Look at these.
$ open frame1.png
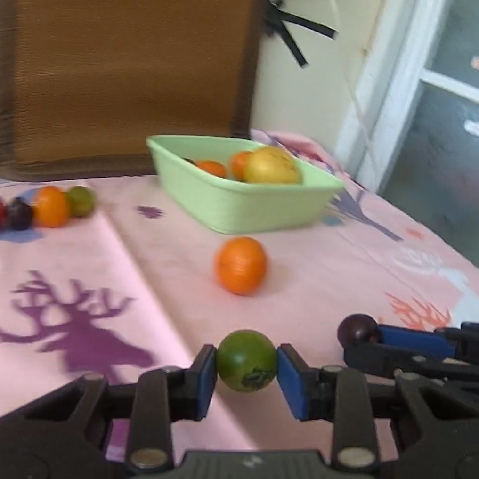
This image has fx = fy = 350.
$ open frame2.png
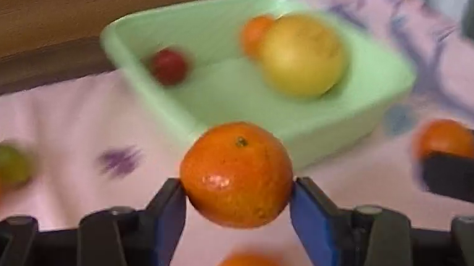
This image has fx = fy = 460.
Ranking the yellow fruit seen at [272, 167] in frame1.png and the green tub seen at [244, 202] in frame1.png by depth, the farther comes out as the yellow fruit.
